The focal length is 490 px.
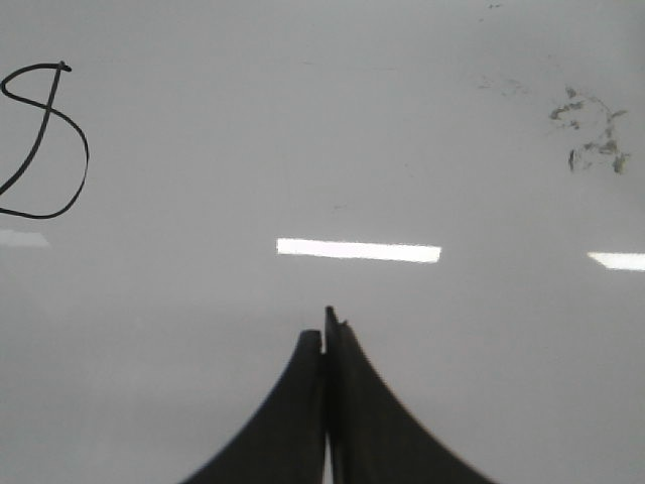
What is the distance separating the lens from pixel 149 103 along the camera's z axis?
1.107 ft

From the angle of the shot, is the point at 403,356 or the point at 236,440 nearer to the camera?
the point at 236,440

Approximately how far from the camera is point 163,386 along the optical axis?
31.5cm

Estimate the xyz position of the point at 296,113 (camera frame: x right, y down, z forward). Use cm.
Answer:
(-2.0, -8.0, 33.7)

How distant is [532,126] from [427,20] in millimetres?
102

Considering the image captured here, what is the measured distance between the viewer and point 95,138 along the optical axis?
336mm

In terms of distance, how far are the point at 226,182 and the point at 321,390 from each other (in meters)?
0.262

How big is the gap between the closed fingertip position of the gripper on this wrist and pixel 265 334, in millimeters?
208

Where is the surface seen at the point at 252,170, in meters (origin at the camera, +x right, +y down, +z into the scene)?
(-0.050, -0.041, 0.334)

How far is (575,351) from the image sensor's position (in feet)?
1.023

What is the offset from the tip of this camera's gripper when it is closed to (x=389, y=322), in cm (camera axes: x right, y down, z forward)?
(4.0, 2.7, 20.1)

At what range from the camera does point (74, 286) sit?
32.7cm

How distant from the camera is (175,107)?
0.337 metres

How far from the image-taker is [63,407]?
12.45 inches

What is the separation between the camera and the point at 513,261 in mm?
322

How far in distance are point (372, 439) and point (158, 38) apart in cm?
33.6

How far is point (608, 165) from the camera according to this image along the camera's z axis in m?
0.331

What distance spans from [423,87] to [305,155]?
93mm

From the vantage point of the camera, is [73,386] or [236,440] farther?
[73,386]

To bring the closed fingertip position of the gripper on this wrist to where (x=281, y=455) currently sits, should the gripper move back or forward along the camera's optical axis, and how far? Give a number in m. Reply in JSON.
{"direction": "back", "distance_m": 0.050}

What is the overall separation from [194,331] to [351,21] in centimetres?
23.4

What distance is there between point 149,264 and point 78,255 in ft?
0.158

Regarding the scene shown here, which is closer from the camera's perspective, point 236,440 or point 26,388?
point 236,440

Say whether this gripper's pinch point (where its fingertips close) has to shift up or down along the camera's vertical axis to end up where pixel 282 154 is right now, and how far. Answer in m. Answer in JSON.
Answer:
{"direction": "up", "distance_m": 0.084}

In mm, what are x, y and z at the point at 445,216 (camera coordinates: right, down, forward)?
(80, -10, 328)
